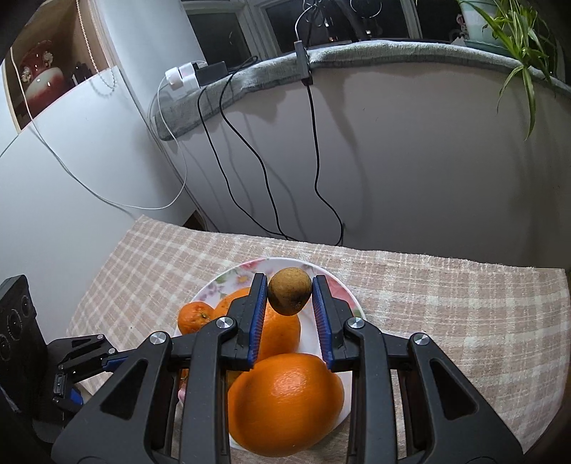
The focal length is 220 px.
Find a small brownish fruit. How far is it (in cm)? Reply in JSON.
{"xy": [289, 291], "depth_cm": 11.1}
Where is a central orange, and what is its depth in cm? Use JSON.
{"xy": [278, 330], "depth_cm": 13.7}
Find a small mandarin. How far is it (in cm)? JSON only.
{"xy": [195, 317], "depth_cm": 16.2}
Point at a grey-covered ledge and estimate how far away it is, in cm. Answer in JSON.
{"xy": [393, 50], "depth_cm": 18.1}
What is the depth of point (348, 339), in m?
0.072
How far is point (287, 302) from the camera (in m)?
0.112
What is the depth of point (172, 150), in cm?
49.5
